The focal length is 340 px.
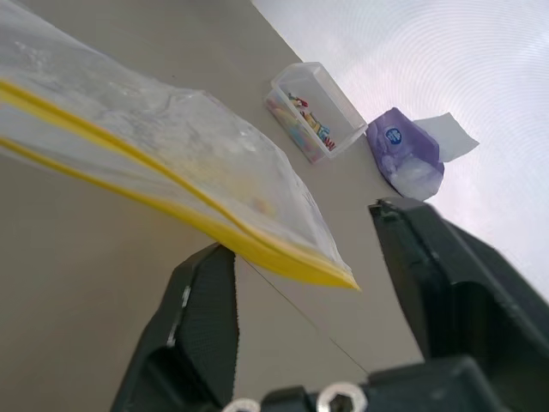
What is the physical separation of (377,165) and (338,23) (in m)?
0.38

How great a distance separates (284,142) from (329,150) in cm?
6.4

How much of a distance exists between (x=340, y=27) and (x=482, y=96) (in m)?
0.34

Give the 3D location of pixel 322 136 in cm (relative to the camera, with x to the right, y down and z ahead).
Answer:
(6.5, -8.8, 42.9)

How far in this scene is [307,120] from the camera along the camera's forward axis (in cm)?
41.8

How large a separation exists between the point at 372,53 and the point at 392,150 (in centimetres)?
33.4

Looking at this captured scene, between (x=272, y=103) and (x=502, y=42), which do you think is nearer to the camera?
(x=272, y=103)

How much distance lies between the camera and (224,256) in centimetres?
9.2

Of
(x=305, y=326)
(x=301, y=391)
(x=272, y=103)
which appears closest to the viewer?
(x=301, y=391)

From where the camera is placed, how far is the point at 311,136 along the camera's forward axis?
399 millimetres

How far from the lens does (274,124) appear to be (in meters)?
0.38

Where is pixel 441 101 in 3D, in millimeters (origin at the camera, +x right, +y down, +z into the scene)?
(374, -228, 736)

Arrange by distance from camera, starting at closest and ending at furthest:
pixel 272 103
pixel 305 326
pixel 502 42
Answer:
1. pixel 305 326
2. pixel 272 103
3. pixel 502 42

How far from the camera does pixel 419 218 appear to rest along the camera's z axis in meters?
0.07

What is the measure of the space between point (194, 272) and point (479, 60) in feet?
2.67

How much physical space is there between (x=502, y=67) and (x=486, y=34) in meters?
0.07

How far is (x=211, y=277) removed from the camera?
3.23 inches

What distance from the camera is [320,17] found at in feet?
2.52

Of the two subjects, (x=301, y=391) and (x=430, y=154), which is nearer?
(x=301, y=391)

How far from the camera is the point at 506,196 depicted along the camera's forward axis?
74.1cm

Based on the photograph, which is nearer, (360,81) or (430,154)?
(430,154)

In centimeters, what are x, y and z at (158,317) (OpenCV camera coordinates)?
(-2.3, 2.3, 7.0)

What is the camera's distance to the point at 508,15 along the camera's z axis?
2.108ft
